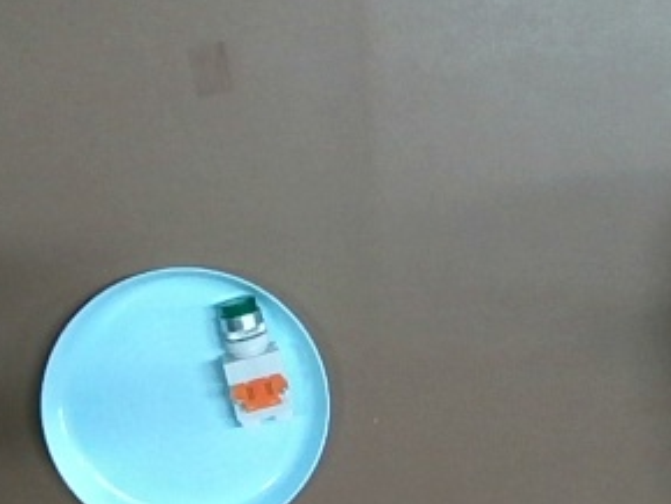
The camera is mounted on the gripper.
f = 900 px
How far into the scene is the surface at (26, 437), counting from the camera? 57 cm
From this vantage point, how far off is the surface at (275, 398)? 56 cm
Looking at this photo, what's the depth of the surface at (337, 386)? 59 cm
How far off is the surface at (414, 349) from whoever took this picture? 60 cm
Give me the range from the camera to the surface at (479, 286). 60 cm
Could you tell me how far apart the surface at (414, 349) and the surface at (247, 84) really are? 20 cm
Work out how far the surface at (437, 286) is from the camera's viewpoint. 59 cm
